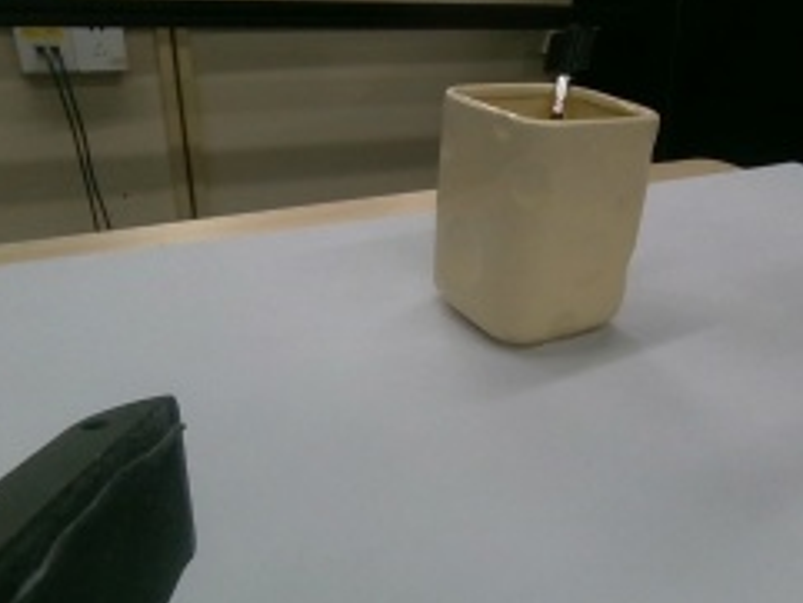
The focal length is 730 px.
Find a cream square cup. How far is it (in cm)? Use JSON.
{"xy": [541, 201], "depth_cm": 30.9}
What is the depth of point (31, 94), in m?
1.241
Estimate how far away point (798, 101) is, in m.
1.223
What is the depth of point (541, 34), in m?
1.765
